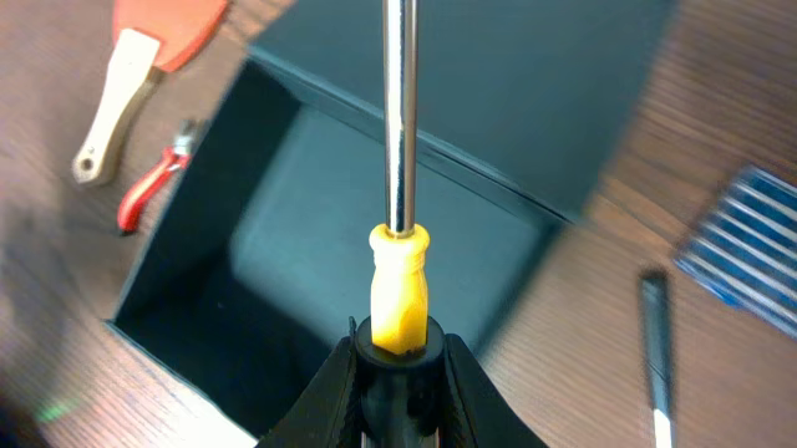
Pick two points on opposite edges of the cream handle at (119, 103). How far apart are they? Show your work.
Physical size: about 12.4 cm
Endpoints: (89, 184), (145, 36)
Size in pixels = sqrt((145 - 89)^2 + (184 - 36)^2) = 158 px
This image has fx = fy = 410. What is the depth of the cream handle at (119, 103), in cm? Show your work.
Depth = focal length * physical size / size in pixels = 410 * 12.4 / 158 = 32.2 cm
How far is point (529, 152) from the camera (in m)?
0.201
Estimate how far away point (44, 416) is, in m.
0.337
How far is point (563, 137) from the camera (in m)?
0.205
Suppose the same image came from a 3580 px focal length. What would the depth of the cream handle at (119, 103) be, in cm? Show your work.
Depth = focal length * physical size / size in pixels = 3580 * 12.4 / 158 = 281.0 cm
